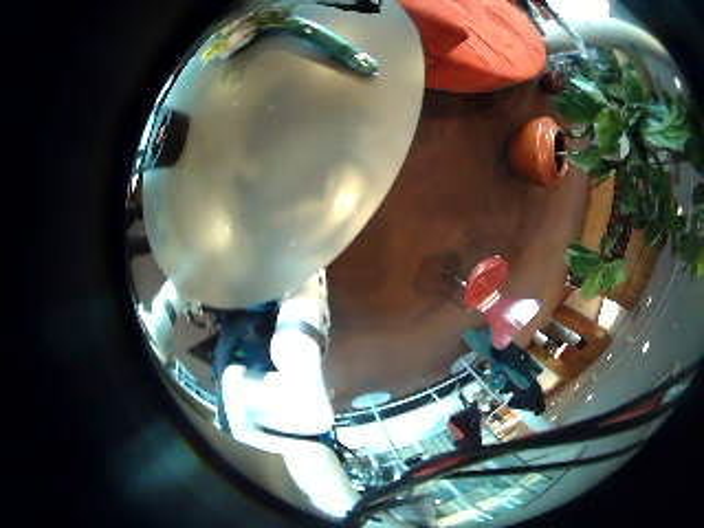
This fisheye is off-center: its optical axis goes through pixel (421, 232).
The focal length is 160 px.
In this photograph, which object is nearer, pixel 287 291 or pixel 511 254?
pixel 287 291

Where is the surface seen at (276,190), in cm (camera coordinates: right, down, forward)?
(-25.1, -7.2, 21.7)

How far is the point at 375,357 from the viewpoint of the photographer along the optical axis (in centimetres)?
145.8

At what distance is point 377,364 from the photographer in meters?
1.503

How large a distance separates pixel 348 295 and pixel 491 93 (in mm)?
2177

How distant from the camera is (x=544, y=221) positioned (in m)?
2.250

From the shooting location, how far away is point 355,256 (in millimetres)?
1090

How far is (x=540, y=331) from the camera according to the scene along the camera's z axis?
191.70 inches

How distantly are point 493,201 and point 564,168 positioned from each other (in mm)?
799

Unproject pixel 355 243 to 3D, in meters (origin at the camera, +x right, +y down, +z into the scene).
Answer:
(-0.455, 0.072, 1.065)

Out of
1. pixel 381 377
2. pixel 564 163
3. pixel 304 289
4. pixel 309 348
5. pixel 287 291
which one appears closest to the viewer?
pixel 309 348

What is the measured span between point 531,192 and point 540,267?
1670 mm

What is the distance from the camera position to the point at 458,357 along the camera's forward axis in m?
2.261

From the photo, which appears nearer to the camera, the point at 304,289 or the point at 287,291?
the point at 287,291

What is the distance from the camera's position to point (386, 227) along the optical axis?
1.138 m

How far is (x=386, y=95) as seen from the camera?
253 mm

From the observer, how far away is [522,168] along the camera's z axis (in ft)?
4.260

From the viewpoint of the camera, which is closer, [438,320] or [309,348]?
[309,348]

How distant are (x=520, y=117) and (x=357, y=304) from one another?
2.473m

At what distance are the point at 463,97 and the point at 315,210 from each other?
144.8 centimetres

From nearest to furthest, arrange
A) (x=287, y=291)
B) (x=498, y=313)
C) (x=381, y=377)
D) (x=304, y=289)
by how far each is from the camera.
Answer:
1. (x=287, y=291)
2. (x=304, y=289)
3. (x=498, y=313)
4. (x=381, y=377)

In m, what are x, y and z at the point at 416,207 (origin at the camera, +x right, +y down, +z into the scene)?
(-0.042, -0.180, 1.200)

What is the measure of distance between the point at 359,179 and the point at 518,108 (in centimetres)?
204.9
